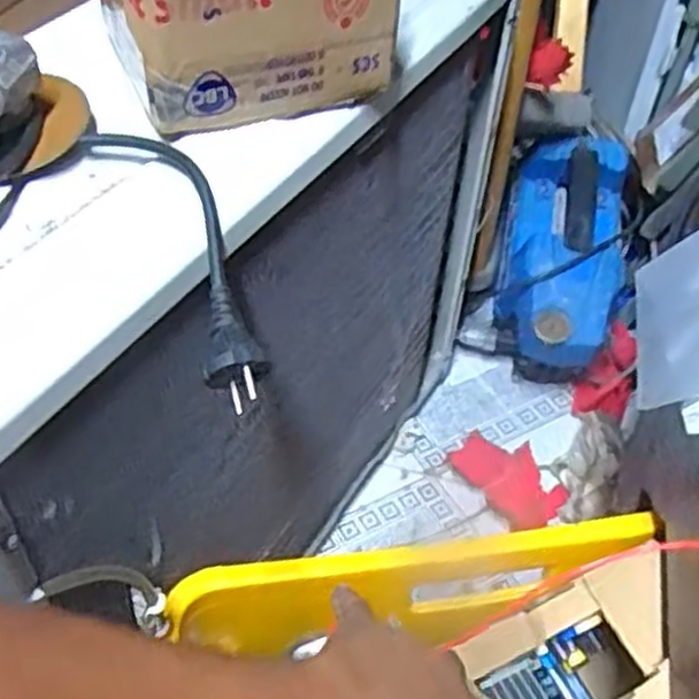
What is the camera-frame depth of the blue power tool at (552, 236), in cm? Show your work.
Edge pixels: (582, 135), (549, 381)
Real size across the view ≈ 31.8 cm
Size in the image = √((582 − 549)² + (381 − 135)²) = 248 px
Focal length ≈ 840 px
Distance from the camera = focal length × real size ÷ size in the image = 840 × 31.8 ÷ 248 = 107.7 cm
